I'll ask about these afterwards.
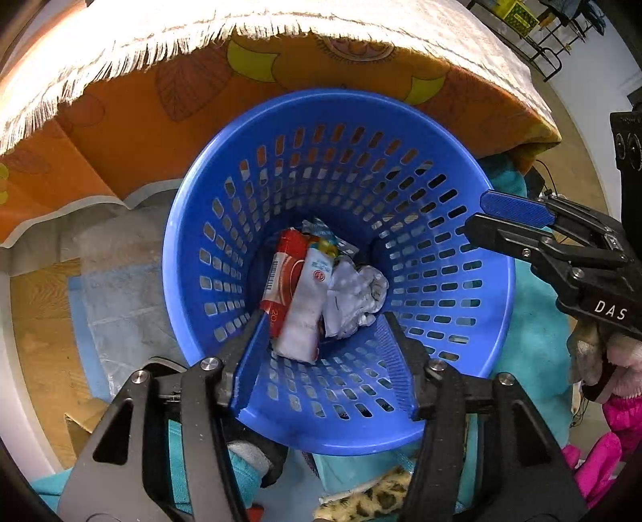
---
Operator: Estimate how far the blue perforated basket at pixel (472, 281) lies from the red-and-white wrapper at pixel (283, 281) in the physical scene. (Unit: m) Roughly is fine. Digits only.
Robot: 0.20
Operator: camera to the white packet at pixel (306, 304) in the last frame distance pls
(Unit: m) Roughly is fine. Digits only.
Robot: 0.27
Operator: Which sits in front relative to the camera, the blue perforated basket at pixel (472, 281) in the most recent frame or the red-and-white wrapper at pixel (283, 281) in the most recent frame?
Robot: blue perforated basket
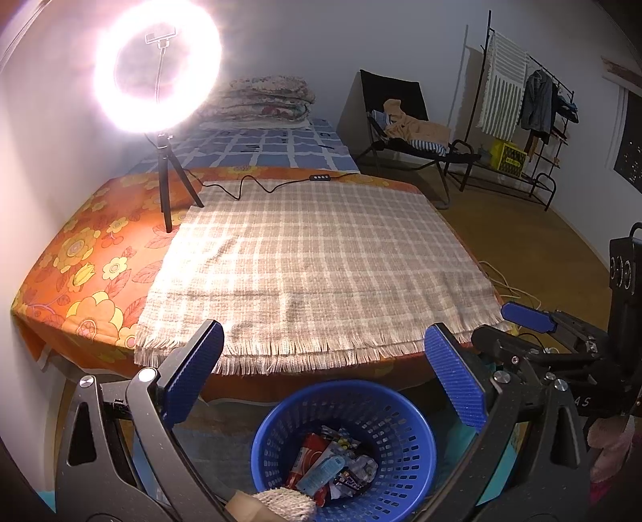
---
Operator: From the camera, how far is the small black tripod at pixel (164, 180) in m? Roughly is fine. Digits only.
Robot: 0.42
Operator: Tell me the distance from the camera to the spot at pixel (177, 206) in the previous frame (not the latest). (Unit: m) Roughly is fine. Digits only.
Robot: 0.11
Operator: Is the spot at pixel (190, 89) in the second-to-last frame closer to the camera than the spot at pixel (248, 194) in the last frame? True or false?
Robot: true
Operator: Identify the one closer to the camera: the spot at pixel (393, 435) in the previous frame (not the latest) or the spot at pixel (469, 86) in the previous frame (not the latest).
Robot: spot at pixel (393, 435) in the previous frame (not the latest)
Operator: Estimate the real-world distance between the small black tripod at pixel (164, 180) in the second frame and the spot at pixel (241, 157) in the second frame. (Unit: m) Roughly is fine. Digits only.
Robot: 0.53
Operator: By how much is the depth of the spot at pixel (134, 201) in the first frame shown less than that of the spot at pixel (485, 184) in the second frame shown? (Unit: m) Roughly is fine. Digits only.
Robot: 1.75
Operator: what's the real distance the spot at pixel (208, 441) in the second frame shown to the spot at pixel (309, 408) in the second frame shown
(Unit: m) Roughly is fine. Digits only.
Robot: 0.29
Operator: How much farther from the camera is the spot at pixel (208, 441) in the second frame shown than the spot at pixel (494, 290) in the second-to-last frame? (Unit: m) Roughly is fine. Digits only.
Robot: 0.23
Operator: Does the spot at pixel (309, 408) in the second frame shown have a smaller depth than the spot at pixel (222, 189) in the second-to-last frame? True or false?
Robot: false
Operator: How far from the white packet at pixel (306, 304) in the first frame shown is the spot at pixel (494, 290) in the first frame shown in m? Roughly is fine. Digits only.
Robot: 0.19
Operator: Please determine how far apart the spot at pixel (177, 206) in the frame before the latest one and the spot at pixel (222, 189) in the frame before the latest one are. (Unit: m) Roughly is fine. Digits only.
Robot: 0.05
